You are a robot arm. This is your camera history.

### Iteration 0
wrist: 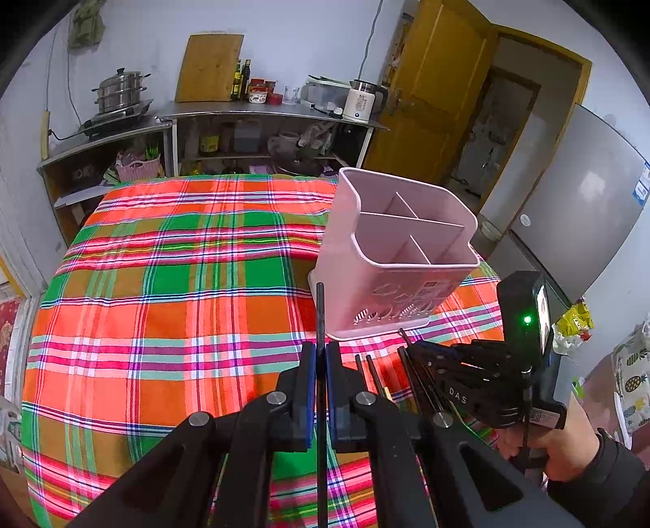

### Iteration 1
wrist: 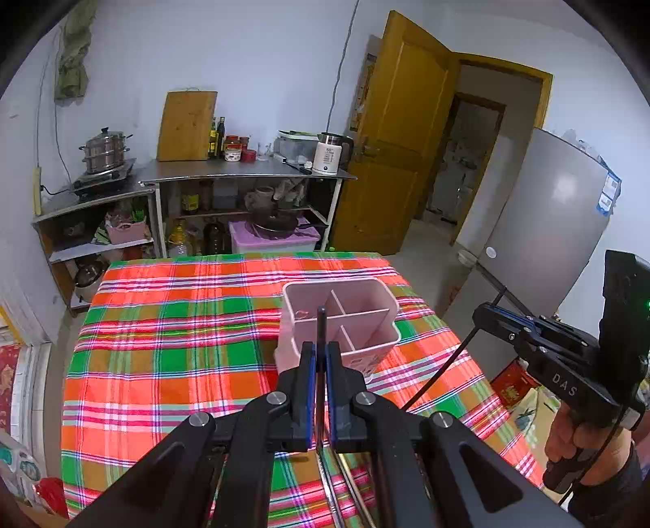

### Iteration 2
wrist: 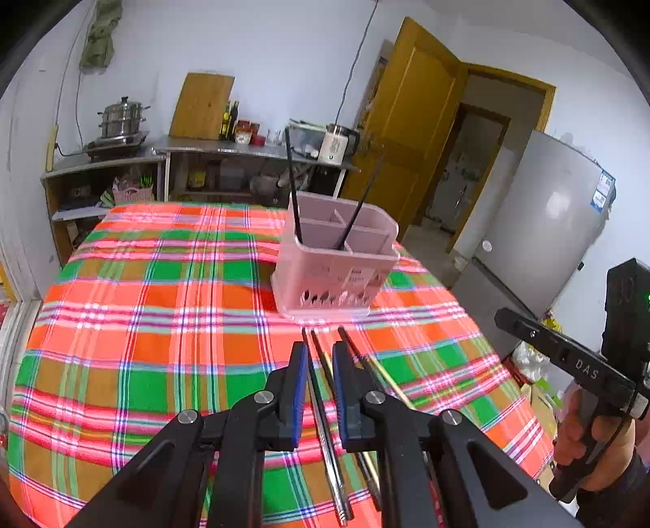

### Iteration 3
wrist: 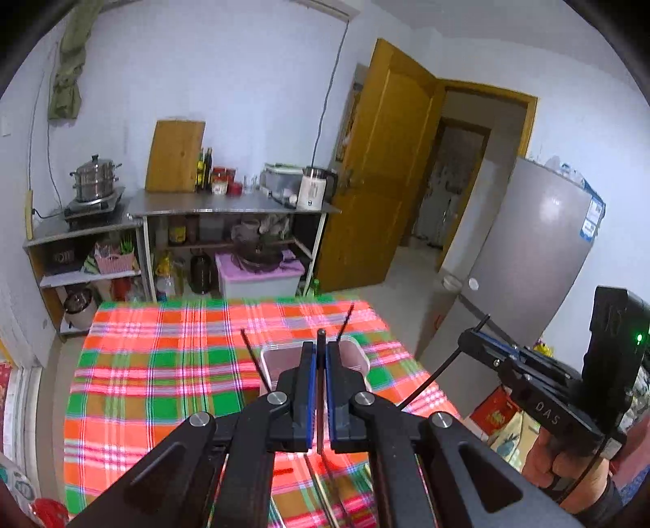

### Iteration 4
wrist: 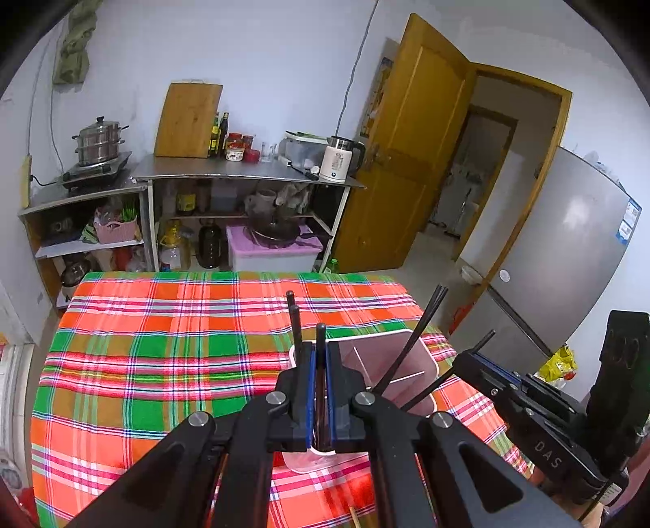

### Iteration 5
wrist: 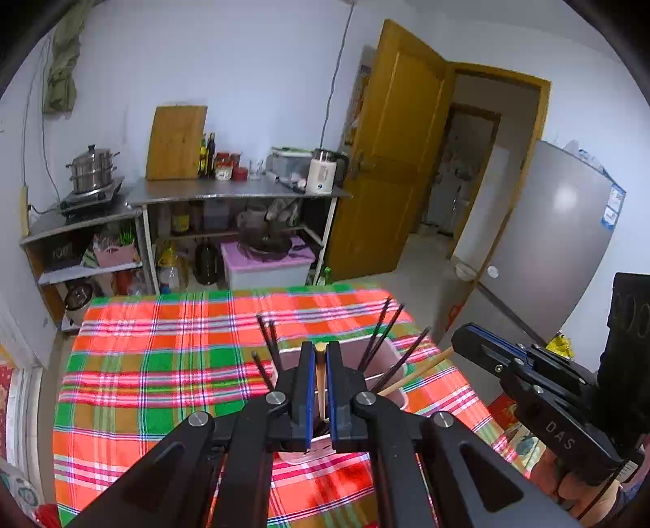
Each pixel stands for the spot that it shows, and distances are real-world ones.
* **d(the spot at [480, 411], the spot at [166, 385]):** 55.9 centimetres
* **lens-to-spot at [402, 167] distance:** 159.3 centimetres
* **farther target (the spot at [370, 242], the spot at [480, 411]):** the spot at [370, 242]
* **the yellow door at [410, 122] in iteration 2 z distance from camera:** 145.0 centimetres
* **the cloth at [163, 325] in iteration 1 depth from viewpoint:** 36.2 centimetres
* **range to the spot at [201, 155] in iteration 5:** 119.0 centimetres
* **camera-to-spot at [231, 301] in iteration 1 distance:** 44.6 centimetres
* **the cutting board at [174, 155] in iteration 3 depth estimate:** 114.5 centimetres
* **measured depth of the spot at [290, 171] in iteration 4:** 122.6 centimetres
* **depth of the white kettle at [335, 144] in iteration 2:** 127.9 centimetres
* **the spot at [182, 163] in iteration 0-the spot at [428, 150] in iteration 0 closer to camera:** the spot at [182, 163] in iteration 0
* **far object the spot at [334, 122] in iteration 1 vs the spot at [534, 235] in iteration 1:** the spot at [334, 122] in iteration 1
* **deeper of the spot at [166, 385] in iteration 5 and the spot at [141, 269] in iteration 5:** the spot at [141, 269] in iteration 5
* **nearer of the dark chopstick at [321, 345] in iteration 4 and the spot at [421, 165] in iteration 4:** the dark chopstick at [321, 345] in iteration 4
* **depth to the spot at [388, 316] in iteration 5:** 57.0 centimetres
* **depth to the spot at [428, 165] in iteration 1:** 178.3 centimetres
